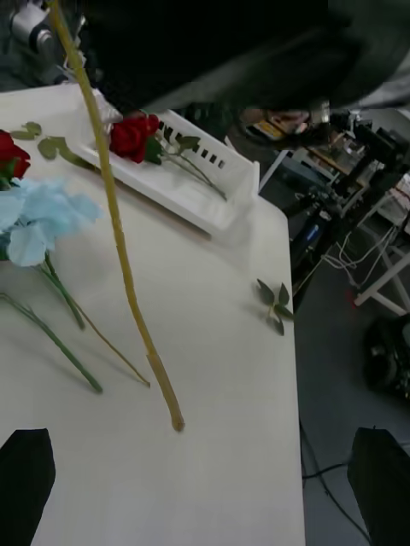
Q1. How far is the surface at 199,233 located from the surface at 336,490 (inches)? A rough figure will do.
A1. about 51 in

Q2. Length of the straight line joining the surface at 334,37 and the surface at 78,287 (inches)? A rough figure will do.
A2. about 15 in

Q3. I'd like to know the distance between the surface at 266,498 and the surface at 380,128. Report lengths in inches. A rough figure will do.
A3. about 45 in

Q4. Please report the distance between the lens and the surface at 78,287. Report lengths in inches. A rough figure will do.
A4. about 17 in

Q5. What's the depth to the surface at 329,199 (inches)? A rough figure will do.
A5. about 47 in

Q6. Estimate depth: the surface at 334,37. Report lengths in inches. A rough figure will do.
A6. about 5 in

